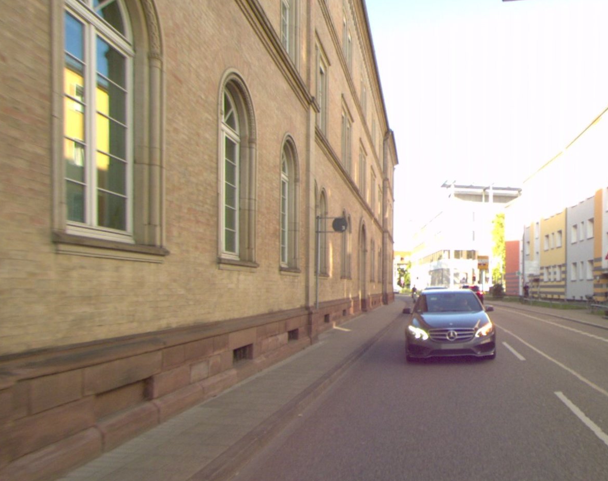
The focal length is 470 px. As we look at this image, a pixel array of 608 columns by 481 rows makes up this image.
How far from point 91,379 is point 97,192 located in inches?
80.2

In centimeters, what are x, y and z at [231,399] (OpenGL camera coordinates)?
(-90, -217, -673)

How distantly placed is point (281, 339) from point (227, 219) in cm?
265

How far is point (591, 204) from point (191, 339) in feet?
97.0

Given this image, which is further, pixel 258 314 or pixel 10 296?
pixel 258 314

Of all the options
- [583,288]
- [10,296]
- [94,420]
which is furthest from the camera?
[583,288]

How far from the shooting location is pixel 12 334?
3.92 m

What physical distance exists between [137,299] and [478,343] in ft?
20.2

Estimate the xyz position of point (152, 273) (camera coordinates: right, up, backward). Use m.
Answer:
(-1.45, -0.38, -5.54)

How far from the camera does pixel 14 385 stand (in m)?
3.88

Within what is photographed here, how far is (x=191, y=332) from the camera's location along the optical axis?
249 inches

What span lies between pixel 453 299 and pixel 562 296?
2801cm

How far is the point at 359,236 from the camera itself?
929 inches

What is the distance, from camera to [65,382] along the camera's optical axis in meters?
4.23

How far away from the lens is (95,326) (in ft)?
15.5

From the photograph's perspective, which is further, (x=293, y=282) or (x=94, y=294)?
(x=293, y=282)

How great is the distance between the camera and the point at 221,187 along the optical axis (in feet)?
27.9

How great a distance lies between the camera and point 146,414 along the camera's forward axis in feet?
17.1

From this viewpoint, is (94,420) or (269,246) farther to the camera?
(269,246)

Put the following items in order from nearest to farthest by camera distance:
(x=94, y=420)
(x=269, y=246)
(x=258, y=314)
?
(x=94, y=420), (x=258, y=314), (x=269, y=246)

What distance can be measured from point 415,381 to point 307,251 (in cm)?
490

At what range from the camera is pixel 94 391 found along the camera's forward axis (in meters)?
4.51

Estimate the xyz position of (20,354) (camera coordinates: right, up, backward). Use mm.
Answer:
(-1888, -844, -3985)
